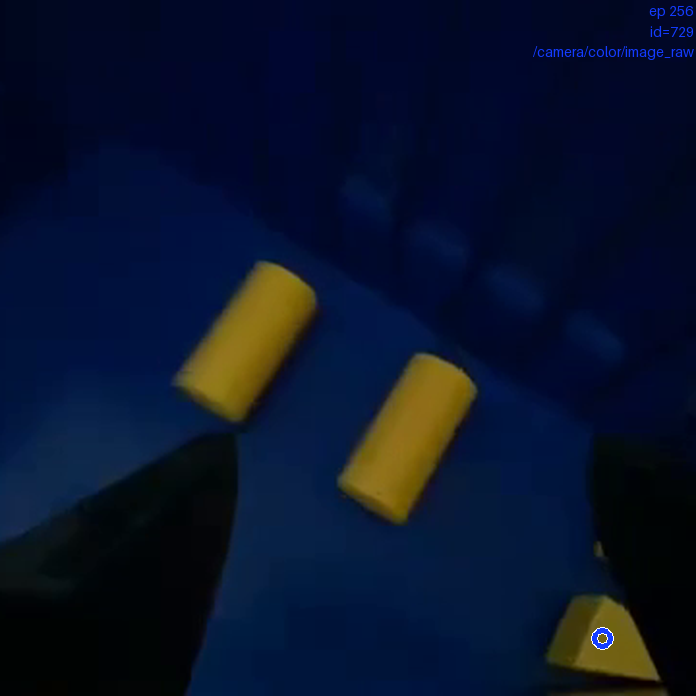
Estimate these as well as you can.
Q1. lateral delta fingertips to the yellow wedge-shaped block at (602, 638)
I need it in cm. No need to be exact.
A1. 7 centimetres right

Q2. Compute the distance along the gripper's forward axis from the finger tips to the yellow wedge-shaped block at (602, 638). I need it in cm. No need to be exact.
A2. 7 centimetres

